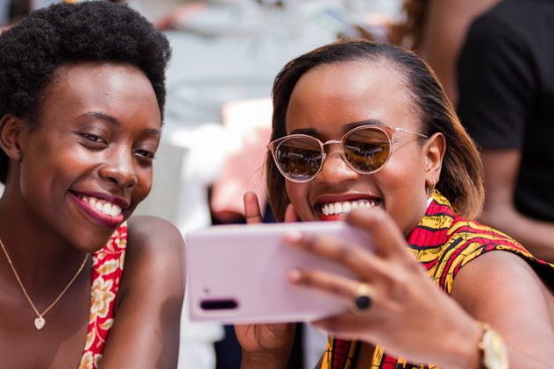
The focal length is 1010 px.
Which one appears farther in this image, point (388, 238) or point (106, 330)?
point (106, 330)

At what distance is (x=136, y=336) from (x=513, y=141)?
5.38 ft

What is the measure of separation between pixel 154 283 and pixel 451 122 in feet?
1.95

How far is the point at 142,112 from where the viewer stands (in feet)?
5.69

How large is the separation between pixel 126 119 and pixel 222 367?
1.77m

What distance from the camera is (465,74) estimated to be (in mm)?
3070

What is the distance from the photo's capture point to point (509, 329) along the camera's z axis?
4.39ft

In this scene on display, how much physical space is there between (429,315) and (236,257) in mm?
212

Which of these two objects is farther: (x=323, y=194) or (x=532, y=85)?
(x=532, y=85)

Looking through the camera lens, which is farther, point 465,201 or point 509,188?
point 509,188

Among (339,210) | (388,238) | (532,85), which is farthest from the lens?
(532,85)

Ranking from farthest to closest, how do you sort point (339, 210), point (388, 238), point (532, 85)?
point (532, 85) > point (339, 210) > point (388, 238)

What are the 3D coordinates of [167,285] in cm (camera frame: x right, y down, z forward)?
(-19, 18, 182)

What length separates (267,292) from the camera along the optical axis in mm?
1066

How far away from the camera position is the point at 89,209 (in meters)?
1.70

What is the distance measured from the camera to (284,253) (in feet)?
3.43

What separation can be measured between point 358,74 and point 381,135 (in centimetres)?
12

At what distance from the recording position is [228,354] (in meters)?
3.29

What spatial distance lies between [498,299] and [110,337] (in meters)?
0.70

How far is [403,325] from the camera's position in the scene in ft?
3.46

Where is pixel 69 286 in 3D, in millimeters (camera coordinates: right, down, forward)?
(-372, 183, 1845)

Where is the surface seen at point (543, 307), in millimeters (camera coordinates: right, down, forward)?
(374, 172, 1407)

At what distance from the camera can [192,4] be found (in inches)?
216
